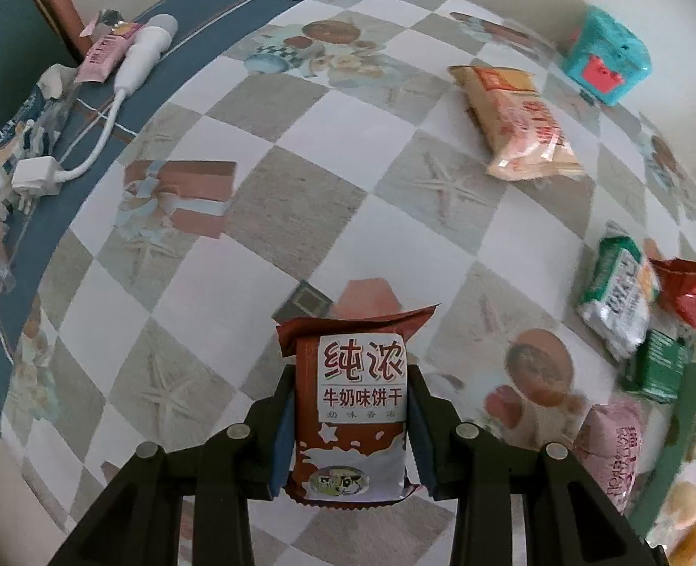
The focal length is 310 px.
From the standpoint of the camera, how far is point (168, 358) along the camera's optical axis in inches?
5.59

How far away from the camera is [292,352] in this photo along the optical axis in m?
0.114

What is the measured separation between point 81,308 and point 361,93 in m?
0.236

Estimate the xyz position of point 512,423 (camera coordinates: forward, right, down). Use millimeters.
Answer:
(137, 89, 74)

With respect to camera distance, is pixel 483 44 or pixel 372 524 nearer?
pixel 372 524

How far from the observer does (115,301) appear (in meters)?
0.148

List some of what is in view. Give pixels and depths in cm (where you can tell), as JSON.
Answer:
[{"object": "brown milk biscuit packet", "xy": [353, 412], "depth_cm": 9.7}, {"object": "pink packet", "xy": [612, 447]}, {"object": "pink sachet", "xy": [106, 51]}]

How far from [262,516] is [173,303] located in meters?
0.124

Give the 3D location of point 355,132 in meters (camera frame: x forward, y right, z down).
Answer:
(0.175, 0.004, -0.092)

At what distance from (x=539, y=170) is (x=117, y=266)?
0.260m

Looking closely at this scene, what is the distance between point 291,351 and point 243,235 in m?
0.077

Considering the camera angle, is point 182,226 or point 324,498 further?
point 182,226

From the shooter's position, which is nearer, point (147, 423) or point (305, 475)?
point (305, 475)

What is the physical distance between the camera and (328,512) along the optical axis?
12.5 cm

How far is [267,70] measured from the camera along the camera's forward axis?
0.625ft

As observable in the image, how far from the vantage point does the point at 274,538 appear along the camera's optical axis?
0.392 feet

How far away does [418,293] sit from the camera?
0.153 meters

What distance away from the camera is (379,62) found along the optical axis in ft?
0.637
